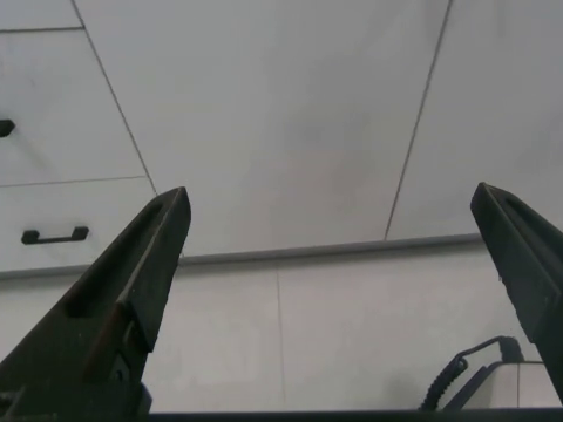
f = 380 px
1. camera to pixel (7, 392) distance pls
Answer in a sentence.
From the viewpoint of this photo, pixel (7, 392) is 6.4 centimeters away.
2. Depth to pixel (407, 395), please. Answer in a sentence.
Relative to the camera, pixel (407, 395) sits at a depth of 67.0 centimeters.
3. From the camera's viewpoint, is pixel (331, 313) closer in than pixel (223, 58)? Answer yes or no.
No
